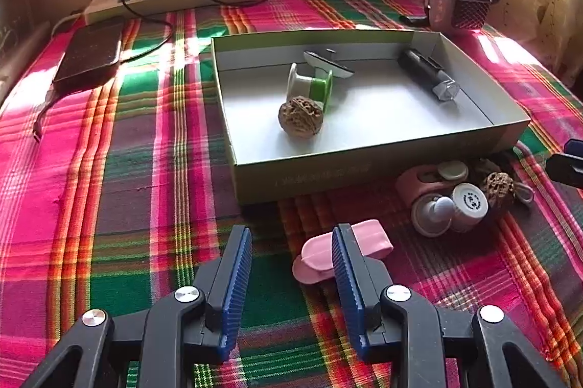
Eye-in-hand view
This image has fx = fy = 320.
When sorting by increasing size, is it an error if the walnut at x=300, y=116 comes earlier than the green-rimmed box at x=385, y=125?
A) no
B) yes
A)
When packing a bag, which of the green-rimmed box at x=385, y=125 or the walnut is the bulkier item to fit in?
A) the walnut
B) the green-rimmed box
B)
